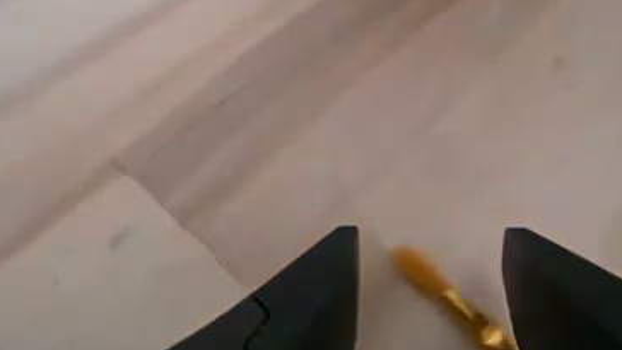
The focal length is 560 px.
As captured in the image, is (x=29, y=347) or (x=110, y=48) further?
(x=110, y=48)

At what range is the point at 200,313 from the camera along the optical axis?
4.43 inches

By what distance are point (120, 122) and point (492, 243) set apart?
0.287 feet

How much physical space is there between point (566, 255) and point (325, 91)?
70 millimetres

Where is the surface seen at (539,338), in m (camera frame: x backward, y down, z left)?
(-0.084, 0.026, -0.036)

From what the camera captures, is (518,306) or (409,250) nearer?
(518,306)

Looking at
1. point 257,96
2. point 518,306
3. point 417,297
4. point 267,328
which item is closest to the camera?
point 267,328

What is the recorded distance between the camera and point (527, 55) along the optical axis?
140mm

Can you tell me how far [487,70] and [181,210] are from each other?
3.22 inches

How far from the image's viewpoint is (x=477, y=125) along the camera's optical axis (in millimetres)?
131

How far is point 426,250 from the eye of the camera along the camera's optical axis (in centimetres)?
11.7

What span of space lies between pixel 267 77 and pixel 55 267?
6.1cm

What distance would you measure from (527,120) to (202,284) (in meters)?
0.084

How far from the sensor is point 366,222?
0.120m

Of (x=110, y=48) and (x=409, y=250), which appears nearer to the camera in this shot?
(x=409, y=250)

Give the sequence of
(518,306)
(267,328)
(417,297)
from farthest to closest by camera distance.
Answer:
(417,297), (518,306), (267,328)

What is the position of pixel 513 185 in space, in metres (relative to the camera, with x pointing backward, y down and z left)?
(-0.124, 0.002, -0.047)

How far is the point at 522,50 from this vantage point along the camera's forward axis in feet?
0.461

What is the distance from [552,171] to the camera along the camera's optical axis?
12.5cm

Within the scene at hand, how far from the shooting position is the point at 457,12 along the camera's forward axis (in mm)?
145

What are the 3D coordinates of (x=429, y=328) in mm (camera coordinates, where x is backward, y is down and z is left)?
(-111, 31, -24)

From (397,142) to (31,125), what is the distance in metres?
0.081

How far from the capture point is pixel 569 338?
0.073 m
